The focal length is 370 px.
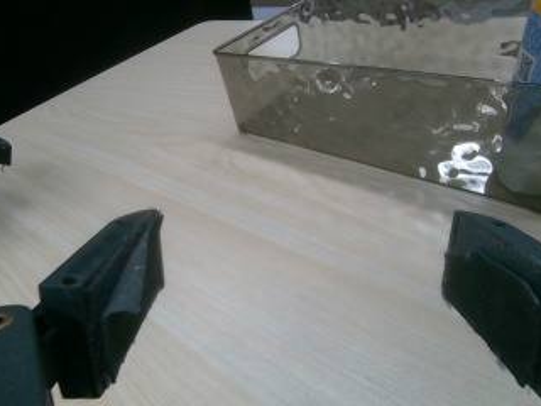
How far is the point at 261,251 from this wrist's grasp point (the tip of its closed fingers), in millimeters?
124

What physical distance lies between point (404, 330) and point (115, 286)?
0.149 m

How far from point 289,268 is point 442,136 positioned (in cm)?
11.9

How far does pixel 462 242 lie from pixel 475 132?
0.455 feet

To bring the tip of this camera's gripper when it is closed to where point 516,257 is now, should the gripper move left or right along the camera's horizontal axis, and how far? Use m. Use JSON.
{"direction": "right", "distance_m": 0.041}

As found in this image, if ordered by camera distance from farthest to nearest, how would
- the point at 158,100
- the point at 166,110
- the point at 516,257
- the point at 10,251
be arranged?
the point at 158,100 > the point at 166,110 > the point at 10,251 > the point at 516,257

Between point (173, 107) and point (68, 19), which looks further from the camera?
point (68, 19)

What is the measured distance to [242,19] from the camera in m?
1.466

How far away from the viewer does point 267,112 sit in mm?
304

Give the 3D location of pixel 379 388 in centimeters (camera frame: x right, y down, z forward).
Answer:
(4.8, 8.1, 16.1)

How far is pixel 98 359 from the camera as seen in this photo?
0.067 m

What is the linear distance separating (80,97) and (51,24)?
1.925 ft

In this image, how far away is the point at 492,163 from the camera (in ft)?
0.683

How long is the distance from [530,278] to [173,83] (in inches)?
19.03

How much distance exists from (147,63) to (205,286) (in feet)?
1.534

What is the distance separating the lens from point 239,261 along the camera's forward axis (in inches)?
9.09

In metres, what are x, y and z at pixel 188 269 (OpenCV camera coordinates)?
(-0.052, 0.042, 0.234)

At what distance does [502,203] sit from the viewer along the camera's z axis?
0.731 ft

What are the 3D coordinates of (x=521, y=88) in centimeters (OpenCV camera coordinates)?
(11.9, -5.4, 17.4)

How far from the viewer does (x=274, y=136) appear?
12.56 inches

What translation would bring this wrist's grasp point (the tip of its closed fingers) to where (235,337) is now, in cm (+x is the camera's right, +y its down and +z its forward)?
(-2.6, 6.4, 8.0)

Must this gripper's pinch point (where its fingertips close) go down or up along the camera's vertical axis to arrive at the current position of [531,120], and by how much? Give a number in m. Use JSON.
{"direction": "up", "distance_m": 0.047}

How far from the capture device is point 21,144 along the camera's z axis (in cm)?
43.7

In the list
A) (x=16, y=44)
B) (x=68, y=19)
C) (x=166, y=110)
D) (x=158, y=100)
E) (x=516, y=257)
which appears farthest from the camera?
(x=68, y=19)

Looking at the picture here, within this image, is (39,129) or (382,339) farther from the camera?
(39,129)

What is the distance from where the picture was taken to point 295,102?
0.905ft

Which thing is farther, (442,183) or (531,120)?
(442,183)
